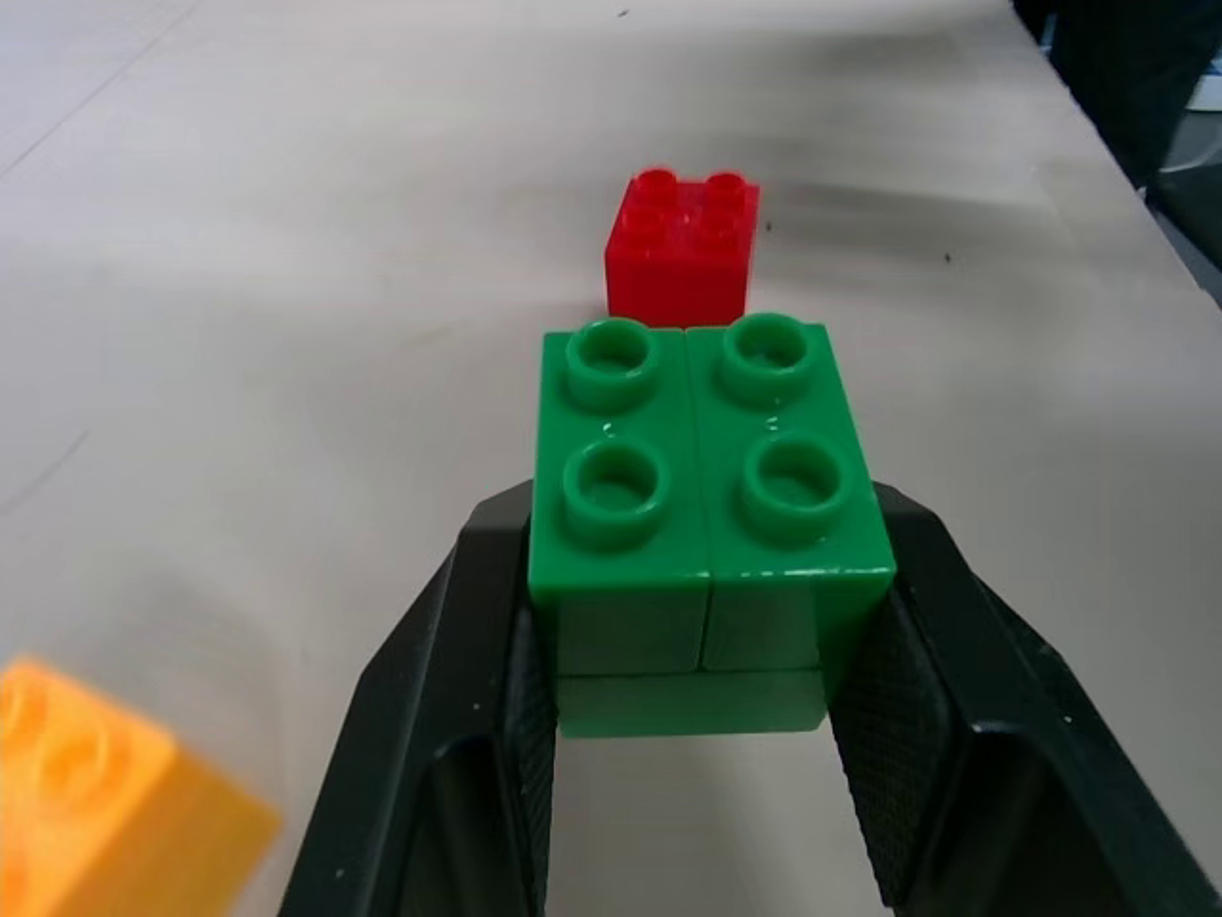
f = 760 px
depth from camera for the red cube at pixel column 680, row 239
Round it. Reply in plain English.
Depth: 16 cm.
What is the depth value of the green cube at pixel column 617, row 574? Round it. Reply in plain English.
It's about 7 cm away.
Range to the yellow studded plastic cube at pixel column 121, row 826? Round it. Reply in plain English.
About 9 cm.
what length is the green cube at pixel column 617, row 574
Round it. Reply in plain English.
It's about 4 cm long.
